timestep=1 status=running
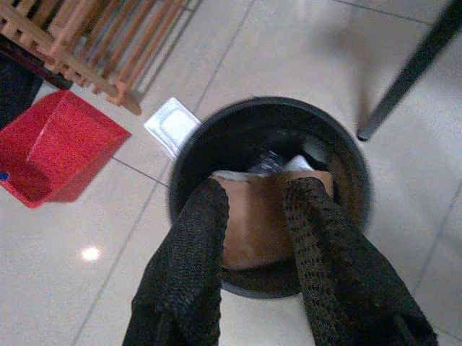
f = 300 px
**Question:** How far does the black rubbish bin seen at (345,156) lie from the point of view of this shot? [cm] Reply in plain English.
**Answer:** The depth of the black rubbish bin seen at (345,156) is 39.8 centimeters.

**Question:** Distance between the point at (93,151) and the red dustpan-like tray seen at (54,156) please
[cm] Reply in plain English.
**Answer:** In the real scene, the point at (93,151) and the red dustpan-like tray seen at (54,156) are separated by 12.2 centimeters, point to point.

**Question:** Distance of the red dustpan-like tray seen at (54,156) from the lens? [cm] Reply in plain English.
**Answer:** The photo places the red dustpan-like tray seen at (54,156) at a depth of 76.6 centimeters.

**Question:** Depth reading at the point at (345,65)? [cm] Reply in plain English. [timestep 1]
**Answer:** From the look of it, the point at (345,65) is 63.4 centimeters from the camera.

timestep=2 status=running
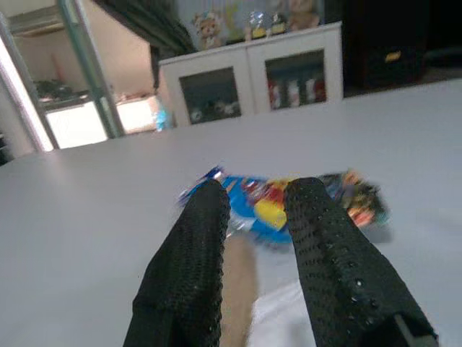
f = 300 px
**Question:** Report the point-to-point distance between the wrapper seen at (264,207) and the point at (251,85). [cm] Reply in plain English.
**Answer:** Between the wrapper seen at (264,207) and the point at (251,85), the distance is 91.0 centimeters.

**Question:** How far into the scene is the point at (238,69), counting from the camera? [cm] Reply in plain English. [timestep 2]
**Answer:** The z-distance from the camera to the point at (238,69) is 109.8 centimeters.

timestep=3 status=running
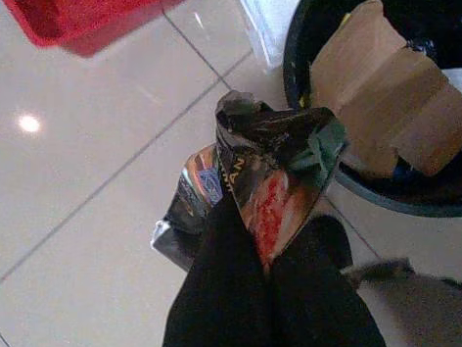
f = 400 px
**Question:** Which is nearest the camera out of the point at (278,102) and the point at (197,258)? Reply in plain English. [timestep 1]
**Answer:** When the point at (278,102) and the point at (197,258) are compared by distance to the camera, the closer is the point at (197,258).

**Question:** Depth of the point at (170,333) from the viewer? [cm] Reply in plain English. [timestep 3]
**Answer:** The point at (170,333) is at a depth of 5.9 centimeters.

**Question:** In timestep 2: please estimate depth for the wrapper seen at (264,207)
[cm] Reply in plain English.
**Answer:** The camera sees the wrapper seen at (264,207) at a depth of 29.0 centimeters.

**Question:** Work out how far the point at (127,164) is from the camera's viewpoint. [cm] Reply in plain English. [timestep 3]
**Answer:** The point at (127,164) has a depth from the camera of 61.0 centimeters.

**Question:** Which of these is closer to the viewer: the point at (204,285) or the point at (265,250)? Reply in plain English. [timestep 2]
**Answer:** When the point at (204,285) and the point at (265,250) are compared by distance to the camera, the closer is the point at (204,285).

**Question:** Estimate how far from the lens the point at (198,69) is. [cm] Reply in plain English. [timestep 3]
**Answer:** Relative to the camera, the point at (198,69) sits at a depth of 59.2 centimeters.

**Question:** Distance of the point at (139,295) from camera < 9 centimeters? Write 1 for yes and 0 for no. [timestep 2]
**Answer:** 1

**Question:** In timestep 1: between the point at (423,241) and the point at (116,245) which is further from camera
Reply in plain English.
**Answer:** Checking the point at (423,241) against the point at (116,245), the farther from the camera turns out to be the point at (116,245).

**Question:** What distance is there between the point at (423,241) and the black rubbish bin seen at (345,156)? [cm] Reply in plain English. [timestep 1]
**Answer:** A straight line from the point at (423,241) to the black rubbish bin seen at (345,156) would be 28.1 centimeters long.

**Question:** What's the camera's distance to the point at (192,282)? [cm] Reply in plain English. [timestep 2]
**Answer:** From the lens, the point at (192,282) is about 6.1 centimeters away.

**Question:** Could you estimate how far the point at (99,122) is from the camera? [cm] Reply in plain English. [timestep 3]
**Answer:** From the lens, the point at (99,122) is about 61.1 centimeters away.

